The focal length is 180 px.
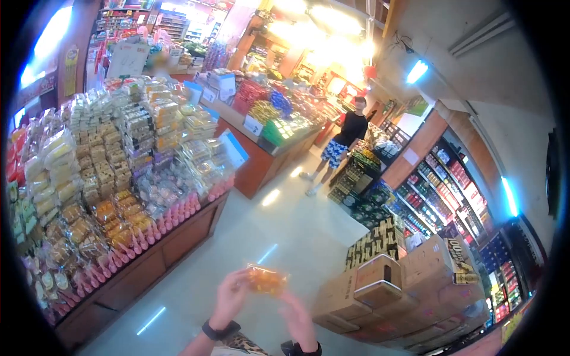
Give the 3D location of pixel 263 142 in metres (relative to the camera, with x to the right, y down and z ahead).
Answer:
(-0.209, -0.336, 1.935)

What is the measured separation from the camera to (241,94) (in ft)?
5.773

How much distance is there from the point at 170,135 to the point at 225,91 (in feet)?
4.287

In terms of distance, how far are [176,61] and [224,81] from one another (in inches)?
56.24

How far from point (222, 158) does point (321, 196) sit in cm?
218.9

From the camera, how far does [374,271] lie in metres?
1.118

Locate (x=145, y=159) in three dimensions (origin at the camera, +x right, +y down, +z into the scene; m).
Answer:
(-0.661, -0.072, 0.688)

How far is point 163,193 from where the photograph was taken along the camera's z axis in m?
0.715

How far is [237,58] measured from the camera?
3.418 m

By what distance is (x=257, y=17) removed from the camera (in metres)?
2.843

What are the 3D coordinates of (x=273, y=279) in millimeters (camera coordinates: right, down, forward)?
(-26, 277, 421)

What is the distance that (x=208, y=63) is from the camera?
3.501 m

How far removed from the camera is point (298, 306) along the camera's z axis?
0.345 m

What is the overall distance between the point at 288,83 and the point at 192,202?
2881mm

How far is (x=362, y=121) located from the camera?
2409 millimetres

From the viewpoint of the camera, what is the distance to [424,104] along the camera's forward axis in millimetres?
2681
